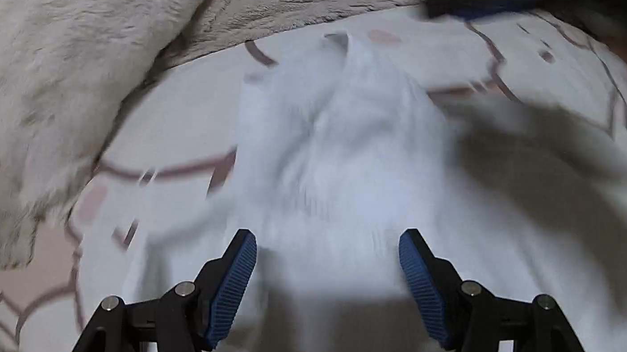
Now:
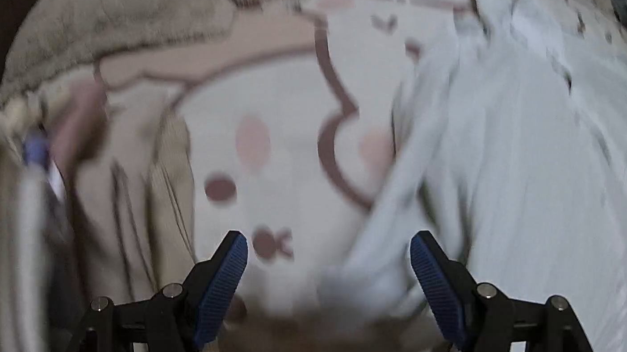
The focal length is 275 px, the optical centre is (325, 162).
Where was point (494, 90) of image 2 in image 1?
hidden
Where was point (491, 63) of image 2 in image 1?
hidden
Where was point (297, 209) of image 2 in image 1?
out of view
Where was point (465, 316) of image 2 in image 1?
on the gripper
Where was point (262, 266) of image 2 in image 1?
out of view
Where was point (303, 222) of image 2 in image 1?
out of view
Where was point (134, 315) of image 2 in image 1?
on the gripper
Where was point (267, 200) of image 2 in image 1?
out of view
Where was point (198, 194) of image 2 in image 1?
out of view
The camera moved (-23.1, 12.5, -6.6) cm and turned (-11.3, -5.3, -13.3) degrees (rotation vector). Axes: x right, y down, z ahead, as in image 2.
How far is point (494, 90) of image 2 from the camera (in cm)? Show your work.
Same point in image 1: hidden, so can't triangulate
Estimated depth ≈ 20.6 cm
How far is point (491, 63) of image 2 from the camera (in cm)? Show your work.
Same point in image 1: hidden, so can't triangulate
Estimated depth ≈ 21.9 cm
